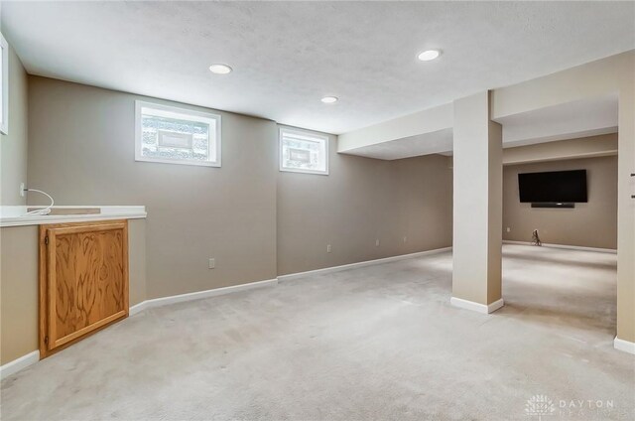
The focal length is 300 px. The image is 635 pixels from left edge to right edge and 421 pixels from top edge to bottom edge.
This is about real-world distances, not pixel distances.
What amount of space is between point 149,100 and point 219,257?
2179mm

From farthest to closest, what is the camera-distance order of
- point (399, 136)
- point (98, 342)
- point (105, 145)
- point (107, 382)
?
point (399, 136) > point (105, 145) > point (98, 342) > point (107, 382)

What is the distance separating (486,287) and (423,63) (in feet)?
8.13

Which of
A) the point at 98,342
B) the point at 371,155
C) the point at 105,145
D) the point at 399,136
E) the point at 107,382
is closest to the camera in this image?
the point at 107,382

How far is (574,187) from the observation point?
8023 millimetres

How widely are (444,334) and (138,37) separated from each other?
365cm

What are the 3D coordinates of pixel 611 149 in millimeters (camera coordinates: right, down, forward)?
(6036, -1252, 6207)

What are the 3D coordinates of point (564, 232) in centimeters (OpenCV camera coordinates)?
(682, 62, 837)

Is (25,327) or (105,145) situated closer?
(25,327)

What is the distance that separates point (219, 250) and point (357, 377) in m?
2.76

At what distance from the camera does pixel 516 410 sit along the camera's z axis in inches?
69.9

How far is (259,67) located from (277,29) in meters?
0.66

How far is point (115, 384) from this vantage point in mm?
2053

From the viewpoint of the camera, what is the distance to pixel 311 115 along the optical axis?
4.45 meters

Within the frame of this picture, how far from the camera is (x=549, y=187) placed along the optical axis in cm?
848

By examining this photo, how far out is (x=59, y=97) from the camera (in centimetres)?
316

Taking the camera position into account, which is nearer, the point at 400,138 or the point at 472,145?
the point at 472,145

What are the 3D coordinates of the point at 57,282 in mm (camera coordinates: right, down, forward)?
(-2162, 597, 2512)

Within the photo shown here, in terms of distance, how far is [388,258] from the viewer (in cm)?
663

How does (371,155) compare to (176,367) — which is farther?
(371,155)

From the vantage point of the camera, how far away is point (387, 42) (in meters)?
2.42

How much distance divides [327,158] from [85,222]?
3755mm

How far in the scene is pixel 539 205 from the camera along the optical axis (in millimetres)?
8852
